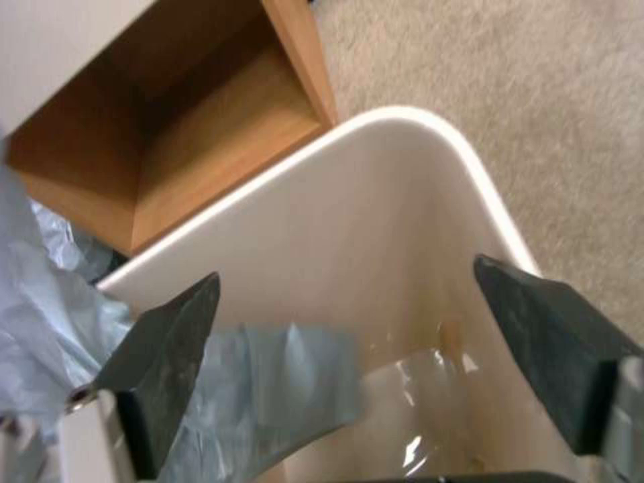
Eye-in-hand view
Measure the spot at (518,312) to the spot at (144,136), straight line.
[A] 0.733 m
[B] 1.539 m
A
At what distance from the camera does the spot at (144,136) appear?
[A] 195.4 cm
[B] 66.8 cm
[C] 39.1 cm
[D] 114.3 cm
B
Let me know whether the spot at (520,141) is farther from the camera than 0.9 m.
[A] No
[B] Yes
A
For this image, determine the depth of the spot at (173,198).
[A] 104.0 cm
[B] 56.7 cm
B
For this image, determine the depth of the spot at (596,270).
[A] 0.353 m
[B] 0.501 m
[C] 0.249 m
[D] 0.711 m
A
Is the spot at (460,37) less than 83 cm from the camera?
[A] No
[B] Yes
B
